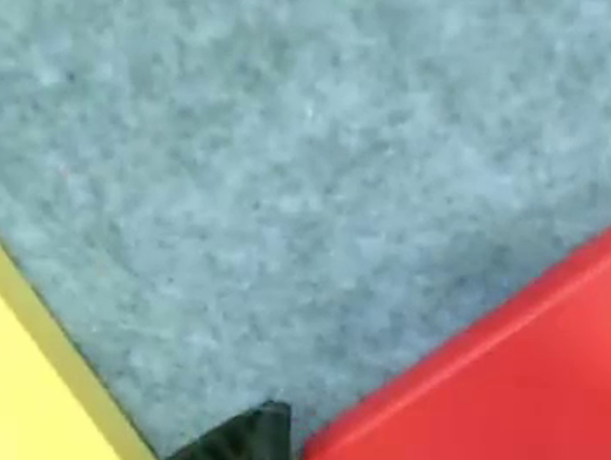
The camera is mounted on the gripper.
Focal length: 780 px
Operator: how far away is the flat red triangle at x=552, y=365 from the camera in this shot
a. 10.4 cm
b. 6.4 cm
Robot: a.
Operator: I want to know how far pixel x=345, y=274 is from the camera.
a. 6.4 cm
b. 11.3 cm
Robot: b.
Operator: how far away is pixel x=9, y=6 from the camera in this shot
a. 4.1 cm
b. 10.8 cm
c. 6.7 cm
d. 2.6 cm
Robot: b.
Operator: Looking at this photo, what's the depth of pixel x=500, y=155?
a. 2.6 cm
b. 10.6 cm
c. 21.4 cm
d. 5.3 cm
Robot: b.
